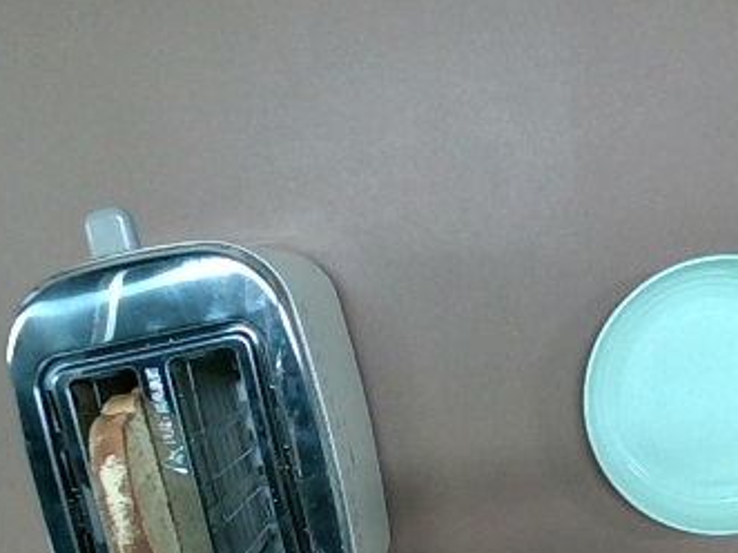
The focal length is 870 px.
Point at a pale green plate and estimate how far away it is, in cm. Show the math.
Pixel: (725, 364)
Opposite edges: (724, 255), (724, 534)
Apparent size = 534 − 255 = 279 px
Actual size ≈ 19.9 cm
Depth = focal length × actual size / apparent size = 870 × 19.9 / 279 = 62.1 cm
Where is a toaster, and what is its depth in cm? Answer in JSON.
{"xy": [230, 335], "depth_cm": 43.3}
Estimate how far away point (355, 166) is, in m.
0.604
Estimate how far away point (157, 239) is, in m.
0.607
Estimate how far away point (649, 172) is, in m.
0.608
